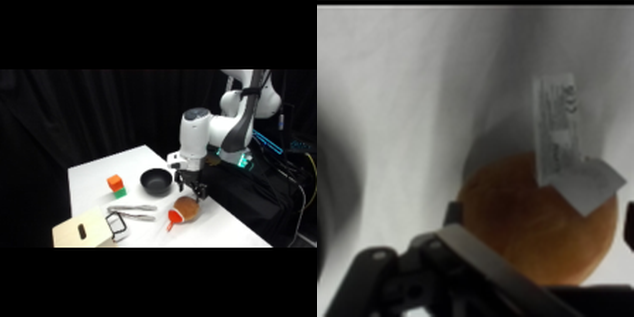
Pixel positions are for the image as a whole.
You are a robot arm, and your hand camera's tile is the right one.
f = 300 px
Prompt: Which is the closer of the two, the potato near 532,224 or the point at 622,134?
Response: the potato near 532,224

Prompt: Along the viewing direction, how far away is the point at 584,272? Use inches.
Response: approx. 6.5 in

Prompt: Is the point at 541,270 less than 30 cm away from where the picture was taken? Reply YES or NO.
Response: YES

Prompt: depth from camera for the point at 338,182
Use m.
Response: approx. 0.225 m

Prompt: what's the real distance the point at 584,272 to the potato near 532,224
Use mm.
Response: approx. 43 mm

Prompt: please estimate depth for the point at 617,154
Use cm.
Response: approx. 22.0 cm

